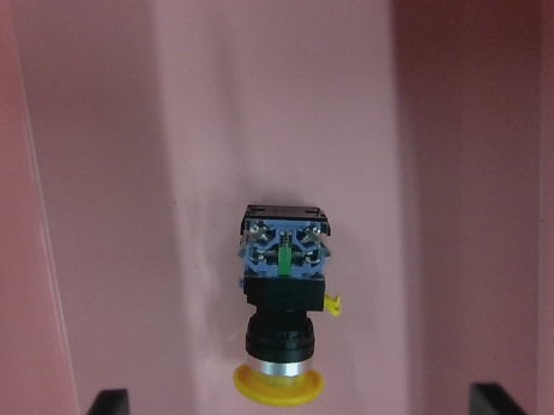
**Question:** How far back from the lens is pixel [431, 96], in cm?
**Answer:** Approx. 23.4 centimetres

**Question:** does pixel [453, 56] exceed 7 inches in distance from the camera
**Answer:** Yep

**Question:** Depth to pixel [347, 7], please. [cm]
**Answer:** Approx. 22.6 centimetres

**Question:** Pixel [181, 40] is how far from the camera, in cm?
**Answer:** Approx. 22.7 centimetres

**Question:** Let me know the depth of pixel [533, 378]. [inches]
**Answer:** Approx. 10.3 inches

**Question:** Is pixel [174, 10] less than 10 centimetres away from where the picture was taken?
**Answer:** Nope

